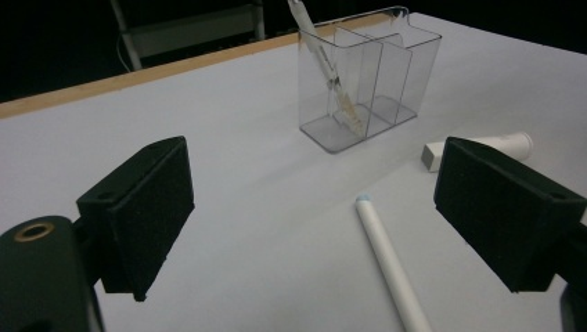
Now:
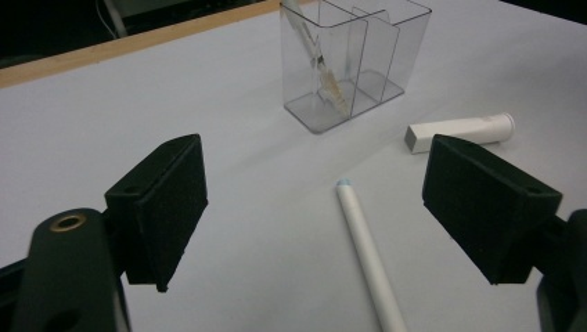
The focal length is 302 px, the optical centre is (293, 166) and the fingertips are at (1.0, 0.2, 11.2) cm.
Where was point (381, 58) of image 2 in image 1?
[394, 82]
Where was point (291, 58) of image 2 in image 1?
[307, 82]
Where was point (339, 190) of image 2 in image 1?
[359, 205]
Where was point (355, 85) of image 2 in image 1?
[369, 108]
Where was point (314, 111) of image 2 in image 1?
[330, 132]
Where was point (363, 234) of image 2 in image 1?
[386, 249]
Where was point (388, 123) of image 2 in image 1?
[403, 144]
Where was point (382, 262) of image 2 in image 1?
[407, 279]
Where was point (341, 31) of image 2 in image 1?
[357, 52]
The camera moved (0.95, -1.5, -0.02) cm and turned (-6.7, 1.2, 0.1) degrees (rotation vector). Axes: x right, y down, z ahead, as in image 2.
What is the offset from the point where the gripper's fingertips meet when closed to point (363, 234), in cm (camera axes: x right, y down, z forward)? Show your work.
Same point in image 1: (386, 249)
Lens distortion: small
Corrected for the turn = (386, 249) rotated by (6.7, -1.2, -0.1) degrees = (377, 212)
Shift in y = 212 - 234 = -22 px
Pixels from centre = 212 - 166 = 46 px
Depth = (focal length * move down - pixels from centre * move ahead) / shift = (302 * (-1.5) - 46 * (-0.02)) / (-22) = (-453 - (-0.92)) / (-22) = -452.08 / (-22) = 20.5 cm
Right of the camera = (x - centre x) * depth / focal length = (363 - 293) * 20.5 / 302 = 4.8 cm
Down from the camera = (y - centre y) * depth / focal length = (234 - 166) * 20.5 / 302 = 4.6 cm
Offset = (right, down, depth) - fingertips = (4.8, 4.6, 20.5) - (1.0, 0.2, 11.2) = (3.8, 4.4, 9.3) cm
Would the fingertips close on that exact spot? no
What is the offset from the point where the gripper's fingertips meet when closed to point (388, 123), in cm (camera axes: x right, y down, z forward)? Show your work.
Same point in image 1: (403, 144)
Lens distortion: small
Corrected for the turn = (403, 144) rotated by (6.7, -1.2, -0.1) degrees = (397, 108)
Shift in y = 108 - 123 = -15 px
Pixels from centre = 108 - 166 = -58 px
Depth = (focal length * move down - pixels from centre * move ahead) / shift = (302 * (-1.5) - (-58) * (-0.02)) / (-15) = (-453 - 1.16) / (-15) = -454.16 / (-15) = 30.3 cm
Right of the camera = (x - centre x) * depth / focal length = (388 - 293) * 30.3 / 302 = 9.5 cm
Down from the camera = (y - centre y) * depth / focal length = (123 - 166) * 30.3 / 302 = -4.3 cm
Offset = (right, down, depth) - fingertips = (9.5, -4.3, 30.3) - (1.0, 0.2, 11.2) = (8.5, -4.5, 19.1) cm
Would the fingertips close on that exact spot? no
